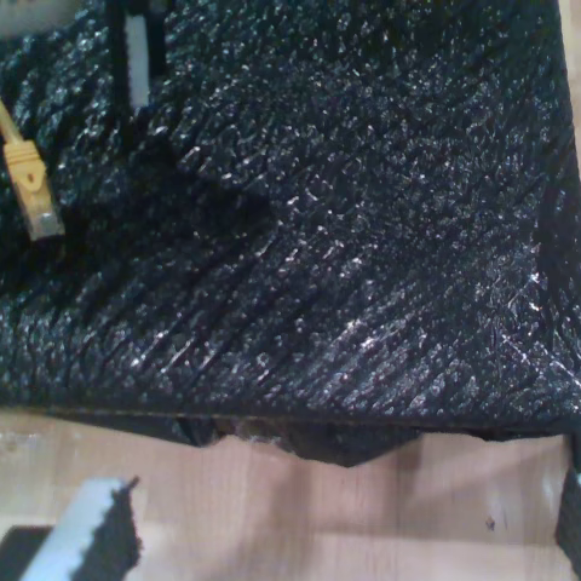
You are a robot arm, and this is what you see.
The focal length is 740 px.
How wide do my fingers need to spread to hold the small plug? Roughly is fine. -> 0.01 meters
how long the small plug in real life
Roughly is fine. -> 0.03 meters
